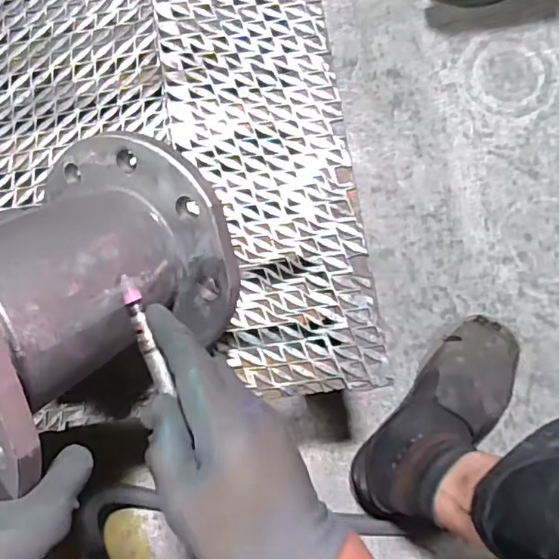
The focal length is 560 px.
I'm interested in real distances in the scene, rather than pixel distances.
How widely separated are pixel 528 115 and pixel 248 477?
2.251ft

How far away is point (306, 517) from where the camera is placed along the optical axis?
316 millimetres

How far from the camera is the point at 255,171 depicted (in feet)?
1.792

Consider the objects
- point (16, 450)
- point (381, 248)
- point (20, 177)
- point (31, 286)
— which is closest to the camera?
point (16, 450)

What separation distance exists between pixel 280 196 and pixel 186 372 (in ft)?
0.868

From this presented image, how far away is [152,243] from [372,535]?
20.35 inches

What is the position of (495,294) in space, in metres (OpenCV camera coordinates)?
(0.260, 0.016, 0.784)

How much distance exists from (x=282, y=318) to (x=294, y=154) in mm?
158

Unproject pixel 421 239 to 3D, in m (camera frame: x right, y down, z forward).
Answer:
(0.171, -0.053, 0.773)

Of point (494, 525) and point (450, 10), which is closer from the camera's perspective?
point (494, 525)

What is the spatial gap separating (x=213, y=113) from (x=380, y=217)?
304 millimetres

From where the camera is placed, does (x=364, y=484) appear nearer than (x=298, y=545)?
No

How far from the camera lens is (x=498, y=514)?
50.7 cm

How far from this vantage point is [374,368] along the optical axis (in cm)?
53.4

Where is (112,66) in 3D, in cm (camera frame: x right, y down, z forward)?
(-17.1, -21.8, 53.7)

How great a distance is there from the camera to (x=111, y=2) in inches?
21.22

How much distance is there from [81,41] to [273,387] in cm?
39.1

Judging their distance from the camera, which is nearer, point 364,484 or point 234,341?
point 234,341

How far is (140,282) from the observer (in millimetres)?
368

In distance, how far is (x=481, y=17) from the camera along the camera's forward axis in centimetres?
81.5

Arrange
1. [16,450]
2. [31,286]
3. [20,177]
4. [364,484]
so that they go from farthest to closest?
[364,484] > [20,177] > [31,286] > [16,450]

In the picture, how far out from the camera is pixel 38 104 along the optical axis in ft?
1.708

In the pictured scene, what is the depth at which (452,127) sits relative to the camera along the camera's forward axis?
0.793 m
